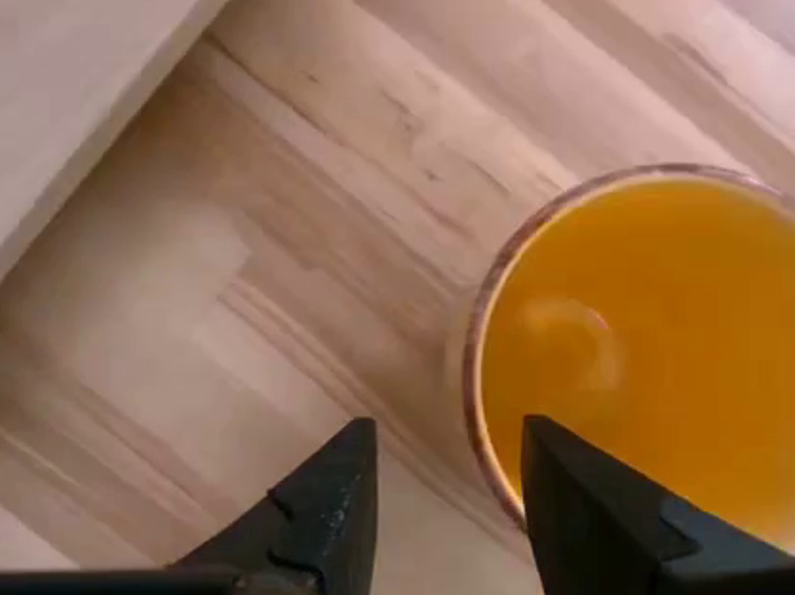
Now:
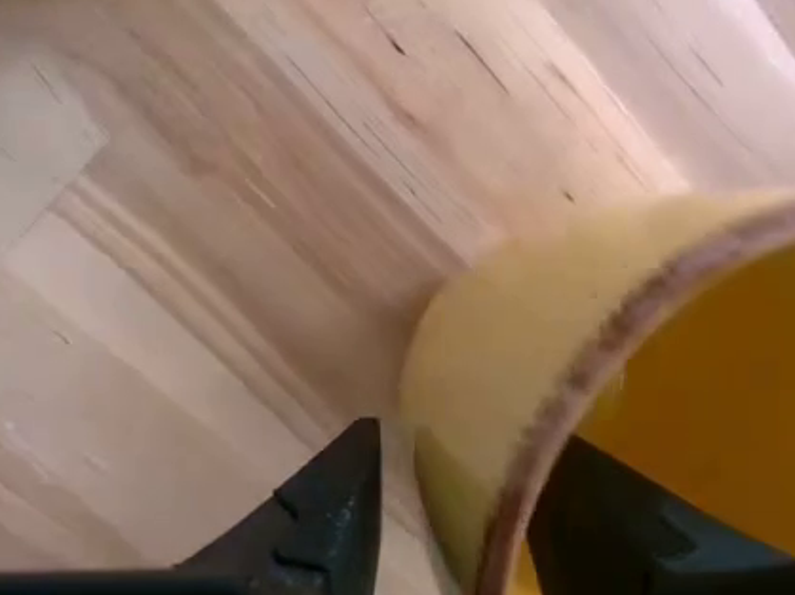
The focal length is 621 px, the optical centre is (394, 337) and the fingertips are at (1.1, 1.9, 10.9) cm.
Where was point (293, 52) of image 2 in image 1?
[365, 187]
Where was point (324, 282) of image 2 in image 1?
[396, 333]
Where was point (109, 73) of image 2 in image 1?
[251, 213]
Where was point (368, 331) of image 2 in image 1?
[425, 364]
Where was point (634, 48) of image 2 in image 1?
[598, 156]
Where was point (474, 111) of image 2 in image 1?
[487, 208]
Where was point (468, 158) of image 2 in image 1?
[487, 240]
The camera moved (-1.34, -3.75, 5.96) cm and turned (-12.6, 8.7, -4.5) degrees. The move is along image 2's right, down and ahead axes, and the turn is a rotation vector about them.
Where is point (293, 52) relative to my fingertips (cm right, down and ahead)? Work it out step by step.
In image 1: (365, 187)
Lens distortion: small
Corrected for the turn = (365, 187) rotated by (12.6, -8.7, 4.5) degrees = (281, 21)
Parallax in y = 21 − 52 = -31 px
Pixels from centre = 21 − 337 = -316 px
Depth = (focal length × move down − pixels from centre × move ahead) ÷ parallax = (621 × (-3.75) − (-316) × 5.96) ÷ (-31) = (-2328.75 − (-1883.36)) ÷ (-31) = -445.39 ÷ (-31) = 14.4 cm
Right of the camera = (x − centre x) × depth ÷ focal length = (293 − 394) × 14.4 ÷ 621 = -2.3 cm
Down from the camera = (y − centre y) × depth ÷ focal length = (52 − 337) × 14.4 ÷ 621 = -6.6 cm
From the fingertips = (right, down, depth) − fingertips = (-2.3, -6.6, 14.4) − (1.1, 1.9, 10.9) = (-3.4, -8.5, 3.5) cm
Would closing now pinch that exact spot? no
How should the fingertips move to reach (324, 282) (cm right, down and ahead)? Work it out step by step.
In image 1: (396, 333)
Lens distortion: small
Corrected for the turn = (396, 333) rotated by (12.6, -8.7, 4.5) degrees = (305, 189)
Parallax in y = 189 − 282 = -93 px
Pixels from centre = 189 − 337 = -148 px
Depth = (focal length × move down − pixels from centre × move ahead) ÷ parallax = (621 × (-3.75) − (-148) × 5.96) ÷ (-93) = (-2328.75 − (-882.08)) ÷ (-93) = -1446.67 ÷ (-93) = 15.6 cm
Right of the camera = (x − centre x) × depth ÷ focal length = (324 − 394) × 15.6 ÷ 621 = -1.8 cm
Down from the camera = (y − centre y) × depth ÷ focal length = (282 − 337) × 15.6 ÷ 621 = -1.4 cm
From the fingertips = (right, down, depth) − fingertips = (-1.8, -1.4, 15.6) − (1.1, 1.9, 10.9) = (-2.9, -3.3, 4.7) cm
Would closing now pinch that exact spot? no
